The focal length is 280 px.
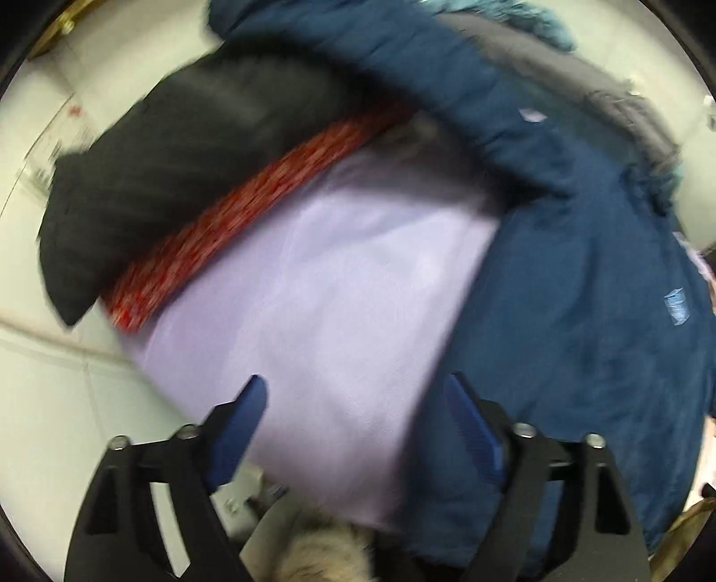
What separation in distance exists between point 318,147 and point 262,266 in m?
0.139

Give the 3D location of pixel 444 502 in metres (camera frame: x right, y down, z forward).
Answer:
(0.074, 0.172, 0.180)

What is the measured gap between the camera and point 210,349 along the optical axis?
251mm

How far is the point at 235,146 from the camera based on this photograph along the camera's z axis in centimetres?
18.0

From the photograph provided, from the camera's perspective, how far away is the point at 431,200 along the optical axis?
0.289 metres

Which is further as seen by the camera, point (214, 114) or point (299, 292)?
point (299, 292)

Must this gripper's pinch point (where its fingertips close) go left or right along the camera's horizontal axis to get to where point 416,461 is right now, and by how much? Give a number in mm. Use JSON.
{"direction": "right", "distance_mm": 51}

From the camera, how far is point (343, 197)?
0.972 ft

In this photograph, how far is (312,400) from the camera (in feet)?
0.747

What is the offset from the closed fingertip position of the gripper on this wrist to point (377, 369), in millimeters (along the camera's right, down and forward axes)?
(18, 25, 103)

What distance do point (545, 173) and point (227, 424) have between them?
33.6 centimetres

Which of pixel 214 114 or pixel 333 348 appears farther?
pixel 333 348

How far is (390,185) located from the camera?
299 millimetres

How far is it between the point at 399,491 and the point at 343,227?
0.266 metres

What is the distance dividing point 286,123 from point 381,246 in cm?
15.1

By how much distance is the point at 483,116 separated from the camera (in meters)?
0.203

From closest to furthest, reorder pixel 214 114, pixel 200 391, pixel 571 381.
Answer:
pixel 214 114
pixel 571 381
pixel 200 391

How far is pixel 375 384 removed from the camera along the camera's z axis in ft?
0.752

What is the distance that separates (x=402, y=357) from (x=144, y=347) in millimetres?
302

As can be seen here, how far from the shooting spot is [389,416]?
0.219 metres

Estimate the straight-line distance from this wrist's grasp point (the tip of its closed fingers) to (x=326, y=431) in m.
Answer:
0.121

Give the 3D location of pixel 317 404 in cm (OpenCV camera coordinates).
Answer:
(-3.4, 9.0, 22.6)

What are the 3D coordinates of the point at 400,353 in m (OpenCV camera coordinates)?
(0.038, 0.046, 0.237)

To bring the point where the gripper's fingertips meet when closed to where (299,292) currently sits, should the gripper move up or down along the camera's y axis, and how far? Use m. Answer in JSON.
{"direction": "up", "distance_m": 0.043}

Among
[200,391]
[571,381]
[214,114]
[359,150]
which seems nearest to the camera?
[214,114]

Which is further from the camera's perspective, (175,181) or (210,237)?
(210,237)

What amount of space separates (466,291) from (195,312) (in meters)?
0.286
